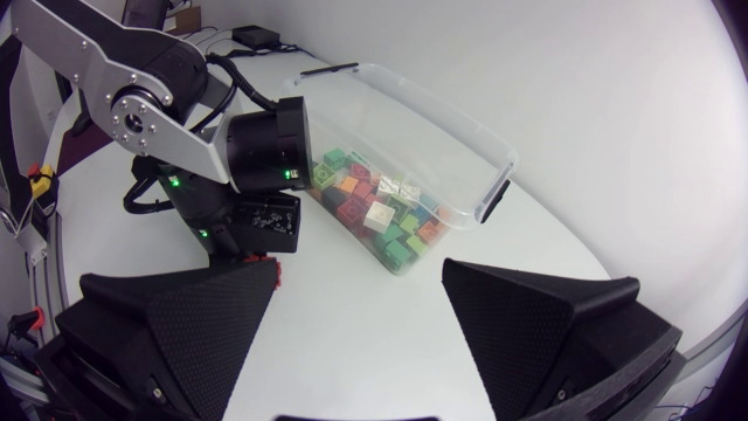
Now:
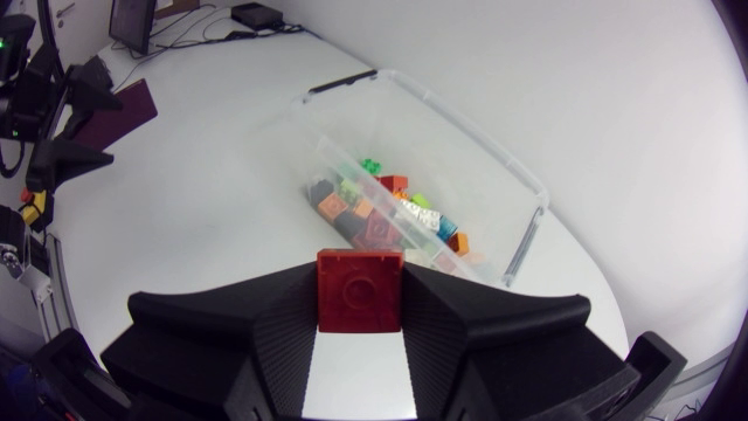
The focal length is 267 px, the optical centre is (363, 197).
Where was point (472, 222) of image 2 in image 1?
[452, 196]
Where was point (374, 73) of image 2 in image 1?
[356, 65]
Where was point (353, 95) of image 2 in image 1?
[338, 82]
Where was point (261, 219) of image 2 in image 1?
hidden
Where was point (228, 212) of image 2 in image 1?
hidden
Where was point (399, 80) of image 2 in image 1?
[378, 71]
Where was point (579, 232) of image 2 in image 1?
[567, 219]
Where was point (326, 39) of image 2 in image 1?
[319, 57]
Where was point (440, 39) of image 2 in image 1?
[420, 48]
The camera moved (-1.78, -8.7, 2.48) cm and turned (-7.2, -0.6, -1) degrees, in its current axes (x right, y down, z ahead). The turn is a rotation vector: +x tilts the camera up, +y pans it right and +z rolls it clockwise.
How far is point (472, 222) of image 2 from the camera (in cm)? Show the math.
Match in image 1: (452, 196)
Lens distortion: too large to triangulate
Depth by eye ≈ 37.1 cm
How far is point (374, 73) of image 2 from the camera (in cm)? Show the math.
Match in image 1: (356, 65)
Lens distortion: too large to triangulate
Depth by eye ≈ 32.7 cm
